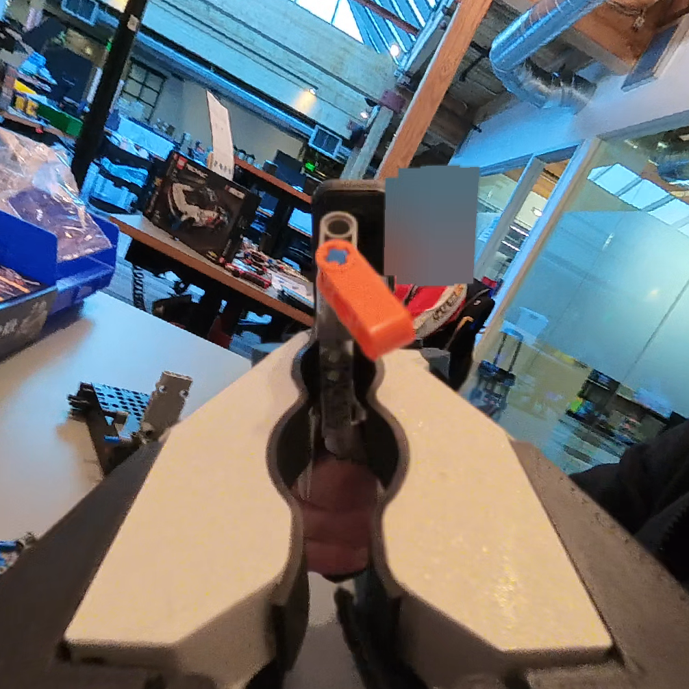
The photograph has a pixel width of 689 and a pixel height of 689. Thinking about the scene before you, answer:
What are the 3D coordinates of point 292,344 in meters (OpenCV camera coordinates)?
(-0.011, 0.001, 0.122)

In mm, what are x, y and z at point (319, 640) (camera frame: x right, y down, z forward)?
(-15, 183, 321)

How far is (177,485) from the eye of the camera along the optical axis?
84 mm

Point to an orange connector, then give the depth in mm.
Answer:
(362, 298), 99 mm

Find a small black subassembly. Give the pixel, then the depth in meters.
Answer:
(124, 411), 0.389 meters

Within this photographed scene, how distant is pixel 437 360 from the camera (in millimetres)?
232

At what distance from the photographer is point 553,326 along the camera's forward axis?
3.832m

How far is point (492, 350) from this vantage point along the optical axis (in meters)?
4.457

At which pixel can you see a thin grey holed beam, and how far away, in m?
[335,231], 0.118 m

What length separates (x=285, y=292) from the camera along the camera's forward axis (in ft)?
6.003

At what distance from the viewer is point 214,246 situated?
1.882 m

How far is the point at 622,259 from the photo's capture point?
11.244 feet

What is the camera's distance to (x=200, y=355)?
2.376ft
